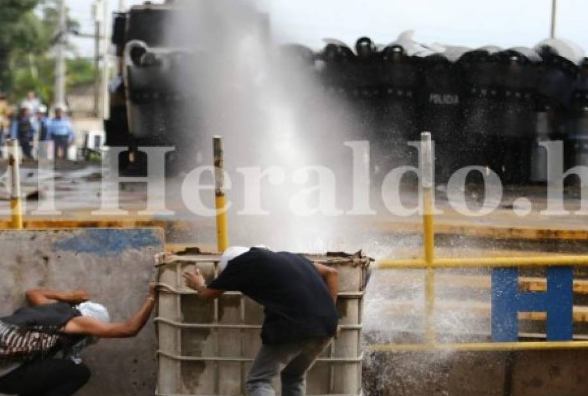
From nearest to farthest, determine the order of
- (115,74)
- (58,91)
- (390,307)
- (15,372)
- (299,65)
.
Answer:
1. (15,372)
2. (390,307)
3. (299,65)
4. (115,74)
5. (58,91)

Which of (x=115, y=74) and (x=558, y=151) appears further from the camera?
(x=115, y=74)

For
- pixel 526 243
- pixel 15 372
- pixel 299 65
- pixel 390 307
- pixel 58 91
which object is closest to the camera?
pixel 15 372

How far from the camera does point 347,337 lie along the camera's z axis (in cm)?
667

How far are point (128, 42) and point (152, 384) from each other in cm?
1229

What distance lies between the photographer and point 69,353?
671 centimetres

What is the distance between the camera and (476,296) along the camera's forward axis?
8.29 meters

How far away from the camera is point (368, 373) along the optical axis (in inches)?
288

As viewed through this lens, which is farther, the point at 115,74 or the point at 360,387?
the point at 115,74

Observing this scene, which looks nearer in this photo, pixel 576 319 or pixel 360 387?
pixel 360 387

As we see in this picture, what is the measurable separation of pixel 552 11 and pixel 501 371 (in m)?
40.7

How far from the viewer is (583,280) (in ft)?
28.8

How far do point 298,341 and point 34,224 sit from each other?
14.4ft

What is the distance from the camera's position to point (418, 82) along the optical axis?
16.8m

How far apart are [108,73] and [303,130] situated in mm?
29079

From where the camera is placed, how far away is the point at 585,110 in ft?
56.4

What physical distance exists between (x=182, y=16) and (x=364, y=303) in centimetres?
1141

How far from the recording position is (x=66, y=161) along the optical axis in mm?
22624

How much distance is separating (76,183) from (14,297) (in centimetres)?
914

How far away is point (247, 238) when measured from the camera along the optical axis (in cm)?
956

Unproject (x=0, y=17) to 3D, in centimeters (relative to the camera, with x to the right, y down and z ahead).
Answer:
(-1056, -651, 4103)

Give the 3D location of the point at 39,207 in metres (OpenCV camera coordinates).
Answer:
(-2.72, 0.10, 12.19)

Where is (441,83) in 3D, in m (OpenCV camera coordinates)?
(2.18, -1.70, 16.70)
